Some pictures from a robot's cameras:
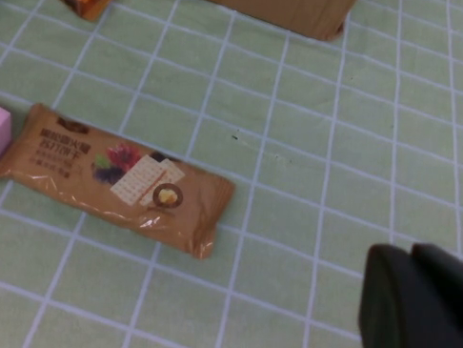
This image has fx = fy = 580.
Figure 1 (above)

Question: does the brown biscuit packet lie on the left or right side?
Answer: left

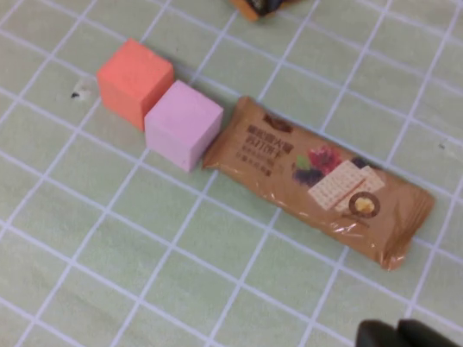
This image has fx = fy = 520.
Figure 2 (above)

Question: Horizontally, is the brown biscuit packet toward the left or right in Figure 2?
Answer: right

